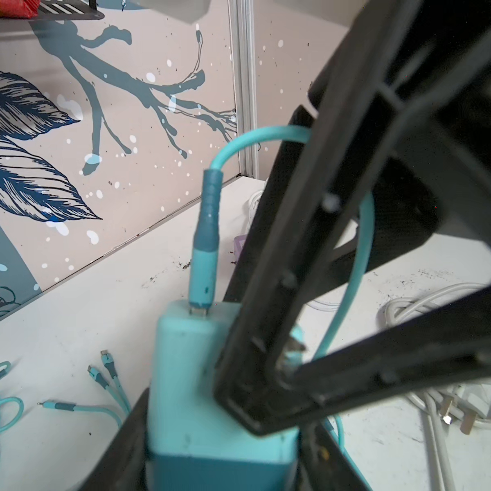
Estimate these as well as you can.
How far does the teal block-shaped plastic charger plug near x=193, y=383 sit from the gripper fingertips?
Around 3.0 centimeters.
